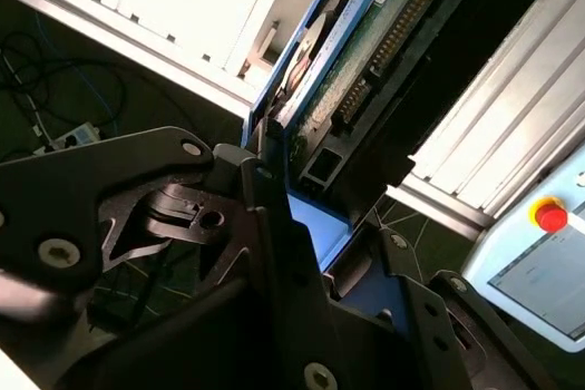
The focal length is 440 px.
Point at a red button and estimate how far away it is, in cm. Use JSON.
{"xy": [551, 216], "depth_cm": 46.1}
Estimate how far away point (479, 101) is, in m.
0.46
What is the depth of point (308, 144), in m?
0.14
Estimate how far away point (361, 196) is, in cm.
13.8
